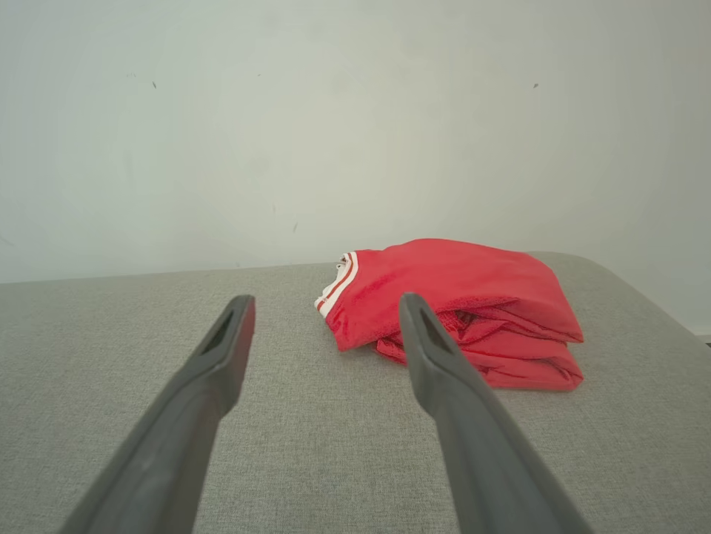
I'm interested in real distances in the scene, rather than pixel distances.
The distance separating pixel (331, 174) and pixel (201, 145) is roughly twenty-one centimetres.
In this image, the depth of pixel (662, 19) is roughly fifty centimetres.
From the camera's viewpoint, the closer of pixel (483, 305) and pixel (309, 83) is pixel (483, 305).
